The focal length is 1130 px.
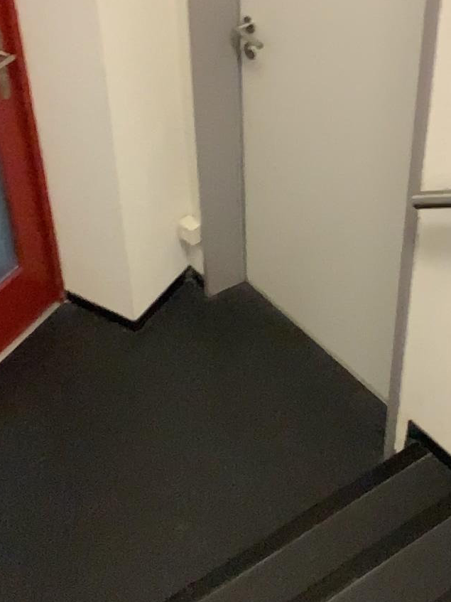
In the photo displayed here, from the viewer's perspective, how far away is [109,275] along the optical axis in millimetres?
3621

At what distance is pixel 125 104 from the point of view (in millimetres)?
3263

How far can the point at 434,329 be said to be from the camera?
287 centimetres

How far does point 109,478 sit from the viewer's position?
3317 mm

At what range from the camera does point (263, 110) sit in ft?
11.2

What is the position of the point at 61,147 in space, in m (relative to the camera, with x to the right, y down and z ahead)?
(-0.50, -0.47, 3.43)

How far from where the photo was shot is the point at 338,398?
139 inches

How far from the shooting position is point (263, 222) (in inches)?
146

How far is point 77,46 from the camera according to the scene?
3.14 metres

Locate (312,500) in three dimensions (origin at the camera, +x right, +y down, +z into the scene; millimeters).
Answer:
(241, 551, 3154)

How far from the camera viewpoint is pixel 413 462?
314 centimetres
